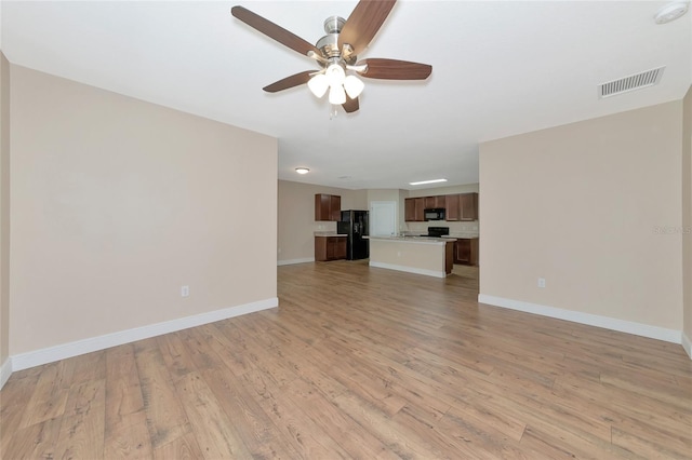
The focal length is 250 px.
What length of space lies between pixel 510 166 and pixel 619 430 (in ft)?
9.63

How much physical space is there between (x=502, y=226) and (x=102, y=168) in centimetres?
463

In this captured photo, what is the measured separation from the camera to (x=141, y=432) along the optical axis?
142 centimetres

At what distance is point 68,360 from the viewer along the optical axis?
2146mm

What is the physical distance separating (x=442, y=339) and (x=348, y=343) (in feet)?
3.16

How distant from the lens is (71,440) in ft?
4.47

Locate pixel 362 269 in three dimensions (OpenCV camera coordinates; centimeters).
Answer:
(43, 102, 656)

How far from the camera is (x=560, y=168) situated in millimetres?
3094

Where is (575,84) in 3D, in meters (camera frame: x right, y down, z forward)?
(1.98, -1.25, 2.18)

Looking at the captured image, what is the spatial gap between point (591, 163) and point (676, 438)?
2645mm

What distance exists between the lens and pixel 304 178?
22.6 ft

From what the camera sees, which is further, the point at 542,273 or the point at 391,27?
the point at 542,273

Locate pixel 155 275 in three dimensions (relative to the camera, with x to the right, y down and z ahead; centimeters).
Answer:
(-197, 47, 262)

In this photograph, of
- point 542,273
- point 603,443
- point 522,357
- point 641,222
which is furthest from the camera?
point 542,273

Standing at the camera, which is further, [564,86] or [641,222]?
[641,222]

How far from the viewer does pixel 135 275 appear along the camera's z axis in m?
2.51

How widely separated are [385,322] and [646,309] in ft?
8.84

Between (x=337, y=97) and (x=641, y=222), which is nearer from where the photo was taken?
(x=337, y=97)

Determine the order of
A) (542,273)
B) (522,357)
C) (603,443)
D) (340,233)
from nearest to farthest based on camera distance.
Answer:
(603,443)
(522,357)
(542,273)
(340,233)

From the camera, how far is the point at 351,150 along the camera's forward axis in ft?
13.7

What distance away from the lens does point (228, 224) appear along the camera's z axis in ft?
10.3

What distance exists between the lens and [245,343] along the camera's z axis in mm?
2469

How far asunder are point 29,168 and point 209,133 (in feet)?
4.80
